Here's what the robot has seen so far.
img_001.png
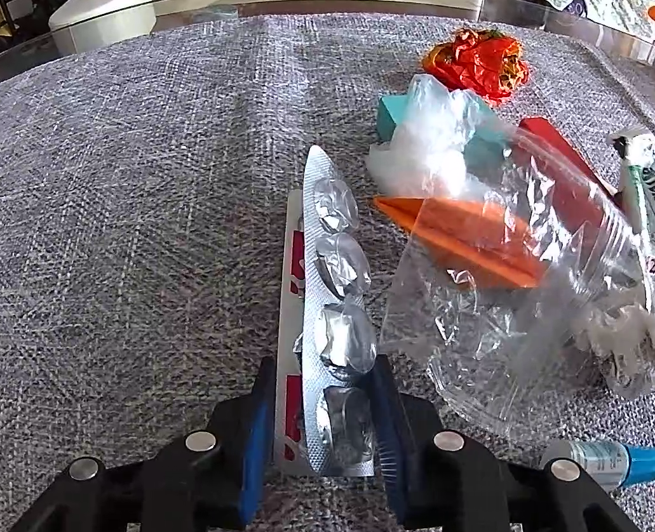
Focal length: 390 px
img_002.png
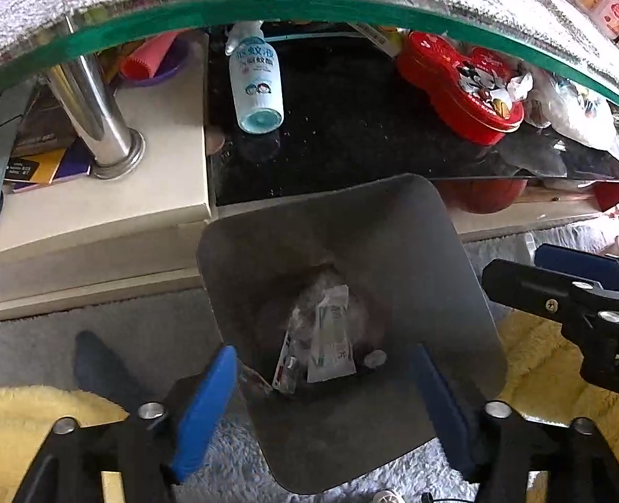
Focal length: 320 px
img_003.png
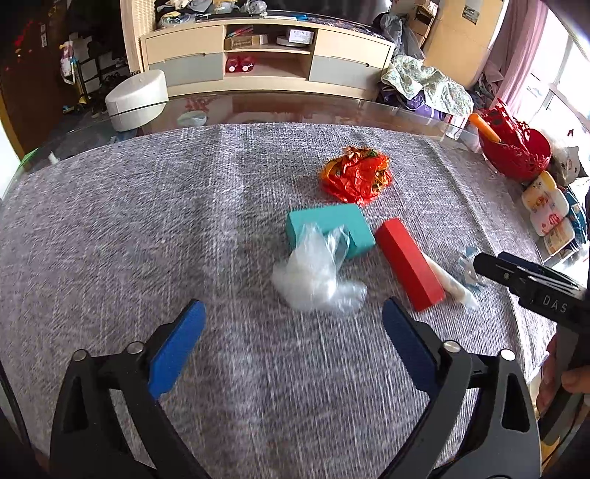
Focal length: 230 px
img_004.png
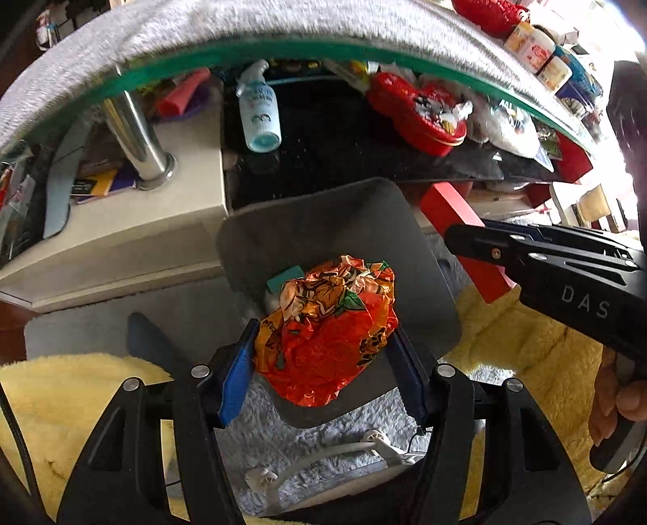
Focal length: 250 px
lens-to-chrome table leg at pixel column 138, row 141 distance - 157 mm
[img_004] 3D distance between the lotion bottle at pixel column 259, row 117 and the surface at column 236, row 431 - 463 mm
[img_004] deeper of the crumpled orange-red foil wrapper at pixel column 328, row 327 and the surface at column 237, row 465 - the surface at column 237, row 465
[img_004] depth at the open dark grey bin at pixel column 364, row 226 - 231 mm
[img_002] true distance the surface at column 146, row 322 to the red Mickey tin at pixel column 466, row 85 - 478 mm
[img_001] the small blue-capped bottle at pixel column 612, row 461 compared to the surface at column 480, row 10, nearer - the small blue-capped bottle at pixel column 612, row 461
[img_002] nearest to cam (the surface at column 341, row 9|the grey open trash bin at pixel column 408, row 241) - the surface at column 341, row 9
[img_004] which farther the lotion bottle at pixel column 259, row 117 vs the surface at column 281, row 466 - the surface at column 281, row 466
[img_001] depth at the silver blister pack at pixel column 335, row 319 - 116 mm
